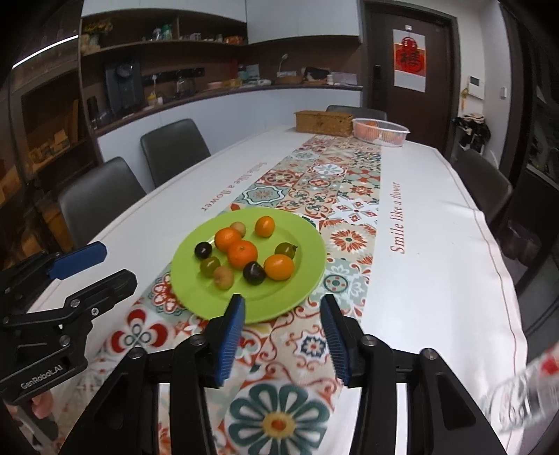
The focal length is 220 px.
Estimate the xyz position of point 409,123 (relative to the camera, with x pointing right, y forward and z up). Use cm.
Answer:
(129.7, 167.9, 120.0)

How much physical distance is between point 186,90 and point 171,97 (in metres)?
0.133

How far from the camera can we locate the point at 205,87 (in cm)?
148.2

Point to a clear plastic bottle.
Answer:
(524, 395)

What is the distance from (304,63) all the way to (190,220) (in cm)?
206.9

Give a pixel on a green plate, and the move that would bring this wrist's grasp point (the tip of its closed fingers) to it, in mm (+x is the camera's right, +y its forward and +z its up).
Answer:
(196, 286), offset (-113, 130, -23)

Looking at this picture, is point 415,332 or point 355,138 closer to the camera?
point 415,332

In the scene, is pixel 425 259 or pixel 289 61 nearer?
pixel 425 259

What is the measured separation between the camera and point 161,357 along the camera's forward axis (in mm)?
66

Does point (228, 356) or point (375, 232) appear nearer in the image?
point (228, 356)

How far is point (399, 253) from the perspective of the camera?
0.298 metres

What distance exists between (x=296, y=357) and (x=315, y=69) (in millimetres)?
2218

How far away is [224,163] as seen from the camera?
2.097 ft

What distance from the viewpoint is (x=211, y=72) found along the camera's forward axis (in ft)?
4.867

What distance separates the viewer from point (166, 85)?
1.141 meters

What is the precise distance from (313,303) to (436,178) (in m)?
0.576

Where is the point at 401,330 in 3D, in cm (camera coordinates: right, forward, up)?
(13.6, 20.6, -10.3)

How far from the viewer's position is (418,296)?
23.8 cm

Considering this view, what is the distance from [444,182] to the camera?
0.501 metres
